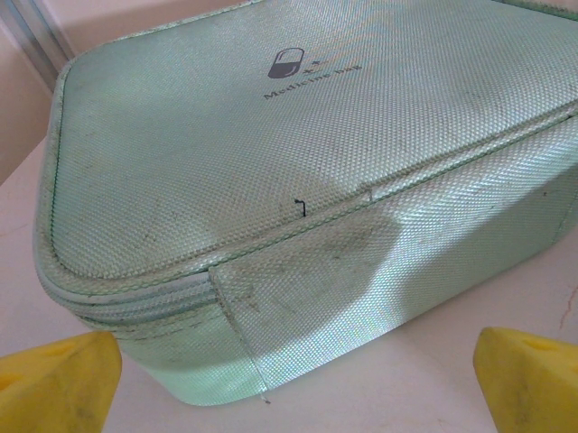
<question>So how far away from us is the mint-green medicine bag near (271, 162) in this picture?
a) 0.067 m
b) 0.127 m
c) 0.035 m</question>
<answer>b)</answer>
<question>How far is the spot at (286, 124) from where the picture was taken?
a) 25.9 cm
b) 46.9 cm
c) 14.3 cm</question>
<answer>c)</answer>
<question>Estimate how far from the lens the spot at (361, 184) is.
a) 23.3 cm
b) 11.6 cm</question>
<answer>b)</answer>
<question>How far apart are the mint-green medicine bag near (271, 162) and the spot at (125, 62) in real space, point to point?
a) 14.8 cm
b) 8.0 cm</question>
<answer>a)</answer>
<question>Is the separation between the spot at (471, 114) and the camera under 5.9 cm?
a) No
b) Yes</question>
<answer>a)</answer>
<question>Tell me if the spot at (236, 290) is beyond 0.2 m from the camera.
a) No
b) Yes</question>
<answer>a)</answer>
